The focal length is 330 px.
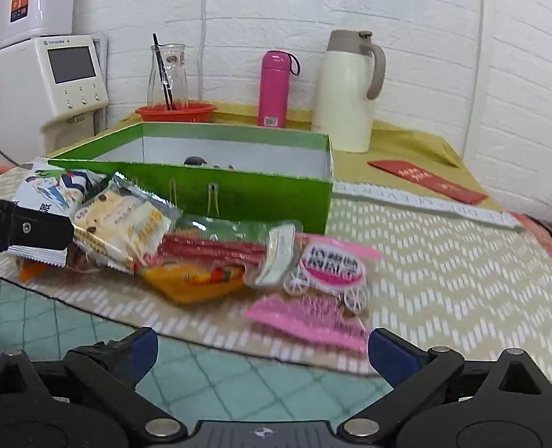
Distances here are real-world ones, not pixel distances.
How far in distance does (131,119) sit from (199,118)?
0.875 ft

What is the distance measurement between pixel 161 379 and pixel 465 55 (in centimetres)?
85.1

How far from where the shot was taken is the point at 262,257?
8.72 inches

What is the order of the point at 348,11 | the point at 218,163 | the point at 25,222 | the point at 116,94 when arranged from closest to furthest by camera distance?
the point at 25,222 → the point at 218,163 → the point at 348,11 → the point at 116,94

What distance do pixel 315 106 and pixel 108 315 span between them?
61.7 cm

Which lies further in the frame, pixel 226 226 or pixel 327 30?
pixel 327 30

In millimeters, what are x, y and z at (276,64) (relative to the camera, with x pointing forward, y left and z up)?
(674, -4, 345)

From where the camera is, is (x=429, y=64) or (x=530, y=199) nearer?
(x=429, y=64)

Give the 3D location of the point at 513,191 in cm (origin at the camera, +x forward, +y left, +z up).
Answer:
(73.5, -62.9, 9.8)

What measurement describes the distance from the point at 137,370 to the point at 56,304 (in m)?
0.14

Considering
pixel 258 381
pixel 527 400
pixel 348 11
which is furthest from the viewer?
pixel 348 11

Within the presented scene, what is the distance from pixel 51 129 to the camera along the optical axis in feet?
2.22

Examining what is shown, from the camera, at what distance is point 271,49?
0.73 m

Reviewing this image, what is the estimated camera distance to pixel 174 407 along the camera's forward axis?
0.482 feet

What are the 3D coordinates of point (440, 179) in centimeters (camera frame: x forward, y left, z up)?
(56.3, -29.9, 8.5)

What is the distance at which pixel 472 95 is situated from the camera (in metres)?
0.68

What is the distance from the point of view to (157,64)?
0.65 metres

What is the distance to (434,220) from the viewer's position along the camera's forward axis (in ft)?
1.27

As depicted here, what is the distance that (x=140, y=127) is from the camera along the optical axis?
464 millimetres

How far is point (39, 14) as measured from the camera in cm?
55.5

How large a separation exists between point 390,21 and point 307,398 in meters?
0.78
